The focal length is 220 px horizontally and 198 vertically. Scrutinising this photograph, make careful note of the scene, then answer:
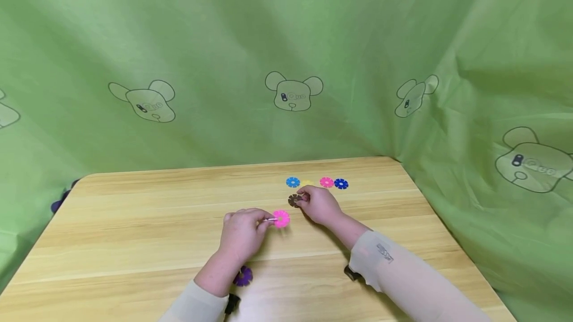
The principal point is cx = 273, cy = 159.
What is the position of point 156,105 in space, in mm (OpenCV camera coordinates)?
(-251, -130, 465)

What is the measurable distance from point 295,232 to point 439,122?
0.462 metres

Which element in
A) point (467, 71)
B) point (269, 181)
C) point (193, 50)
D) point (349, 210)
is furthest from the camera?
point (269, 181)

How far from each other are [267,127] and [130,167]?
424 millimetres

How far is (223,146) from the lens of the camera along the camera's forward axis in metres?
0.633

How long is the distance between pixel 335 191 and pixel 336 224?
0.184 metres

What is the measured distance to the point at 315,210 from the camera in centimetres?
49.7

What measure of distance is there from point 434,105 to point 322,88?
0.296 m

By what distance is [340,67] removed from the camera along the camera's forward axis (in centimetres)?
44.2

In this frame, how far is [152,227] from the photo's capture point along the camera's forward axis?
0.537 metres

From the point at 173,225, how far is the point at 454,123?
72.2 centimetres

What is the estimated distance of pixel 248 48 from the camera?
0.393 metres

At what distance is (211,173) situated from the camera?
25.86 inches

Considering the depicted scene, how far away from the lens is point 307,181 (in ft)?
2.140

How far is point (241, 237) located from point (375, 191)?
0.430 m

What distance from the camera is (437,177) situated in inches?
22.50

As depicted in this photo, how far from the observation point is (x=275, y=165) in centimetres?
68.2

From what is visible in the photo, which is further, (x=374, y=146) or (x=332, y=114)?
(x=374, y=146)

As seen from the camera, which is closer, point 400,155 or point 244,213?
point 244,213

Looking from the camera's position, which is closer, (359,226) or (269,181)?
(359,226)

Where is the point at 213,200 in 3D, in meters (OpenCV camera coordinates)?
(-0.163, 0.125, 0.593)

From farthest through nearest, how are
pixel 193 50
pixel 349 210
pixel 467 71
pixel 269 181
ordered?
pixel 269 181 > pixel 349 210 > pixel 467 71 > pixel 193 50

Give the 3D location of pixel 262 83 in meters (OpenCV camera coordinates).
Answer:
(-0.022, -0.181, 0.464)
